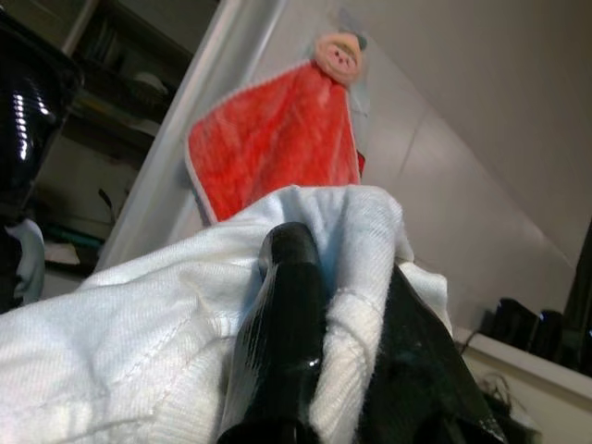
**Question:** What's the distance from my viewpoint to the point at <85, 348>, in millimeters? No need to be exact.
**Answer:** 70 mm.

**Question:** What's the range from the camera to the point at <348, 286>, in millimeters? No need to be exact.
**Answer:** 62 mm.

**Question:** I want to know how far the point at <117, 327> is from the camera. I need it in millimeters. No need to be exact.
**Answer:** 73 mm.

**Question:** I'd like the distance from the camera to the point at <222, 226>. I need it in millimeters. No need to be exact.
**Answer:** 109 mm.

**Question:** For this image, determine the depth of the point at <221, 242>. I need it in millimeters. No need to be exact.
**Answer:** 106 mm.

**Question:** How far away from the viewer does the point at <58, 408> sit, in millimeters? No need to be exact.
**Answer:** 63 mm.

